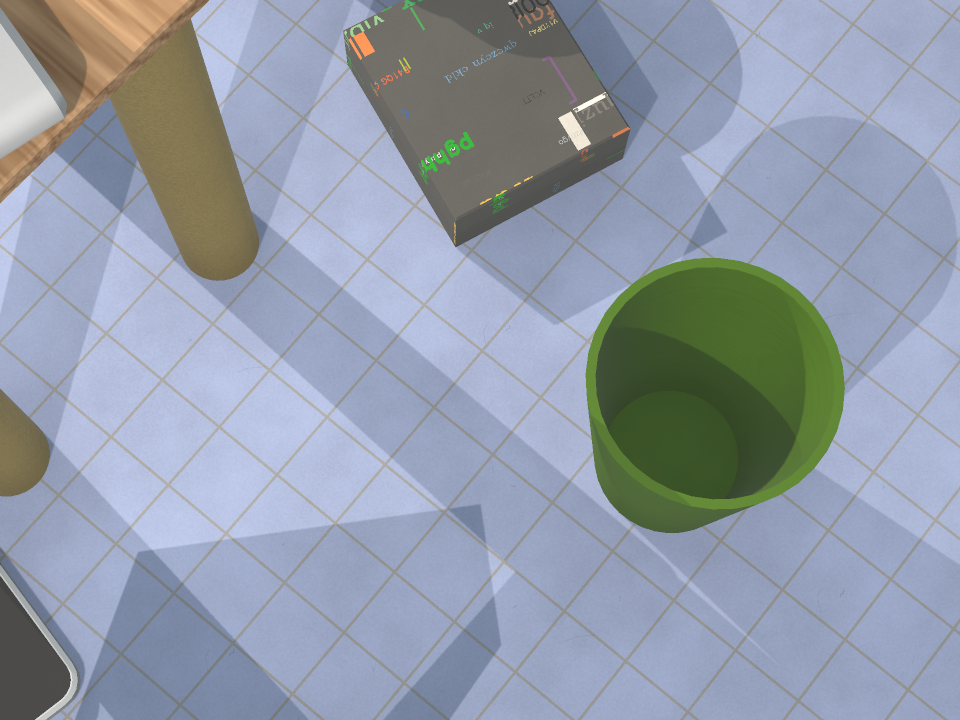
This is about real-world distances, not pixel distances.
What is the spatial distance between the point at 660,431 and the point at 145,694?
203 millimetres

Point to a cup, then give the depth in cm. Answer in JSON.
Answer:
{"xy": [709, 393], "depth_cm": 63.4}

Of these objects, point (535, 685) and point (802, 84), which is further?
point (802, 84)

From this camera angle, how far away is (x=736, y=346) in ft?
1.93

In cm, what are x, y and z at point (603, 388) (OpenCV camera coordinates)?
(4.0, 0.9, 57.7)

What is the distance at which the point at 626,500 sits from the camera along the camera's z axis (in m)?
0.58

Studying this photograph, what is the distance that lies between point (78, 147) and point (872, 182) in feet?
0.98

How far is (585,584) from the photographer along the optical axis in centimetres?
62.7

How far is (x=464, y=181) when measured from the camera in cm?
63.2

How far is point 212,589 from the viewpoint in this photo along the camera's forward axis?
625 millimetres

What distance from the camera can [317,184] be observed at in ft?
2.18

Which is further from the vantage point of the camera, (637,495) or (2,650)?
(2,650)

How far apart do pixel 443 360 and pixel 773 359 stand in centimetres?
13.0

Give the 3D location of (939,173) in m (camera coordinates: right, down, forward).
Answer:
(0.173, -0.070, 0.670)

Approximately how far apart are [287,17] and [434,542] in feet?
0.69

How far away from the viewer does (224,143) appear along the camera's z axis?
0.56 meters

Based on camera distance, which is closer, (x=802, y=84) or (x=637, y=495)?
(x=637, y=495)

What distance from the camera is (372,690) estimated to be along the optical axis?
2.023 feet
